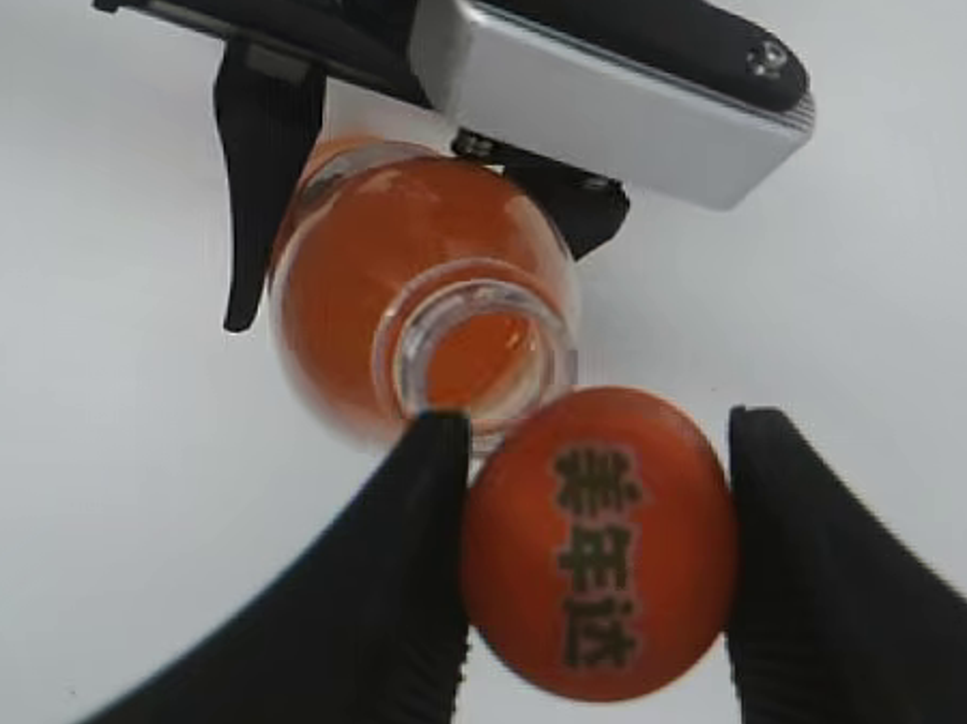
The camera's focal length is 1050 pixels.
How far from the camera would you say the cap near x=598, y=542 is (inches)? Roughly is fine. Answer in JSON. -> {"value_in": 4}
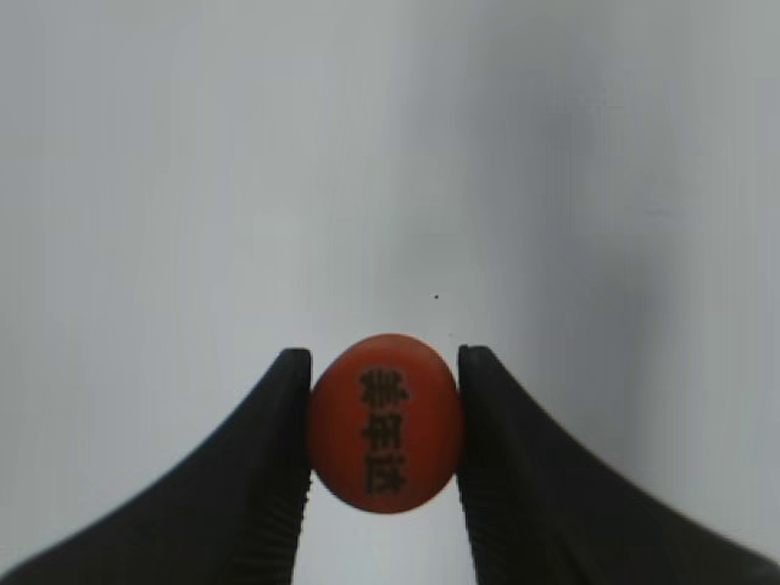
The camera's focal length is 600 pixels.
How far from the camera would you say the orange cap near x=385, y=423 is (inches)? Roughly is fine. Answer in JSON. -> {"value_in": 4}
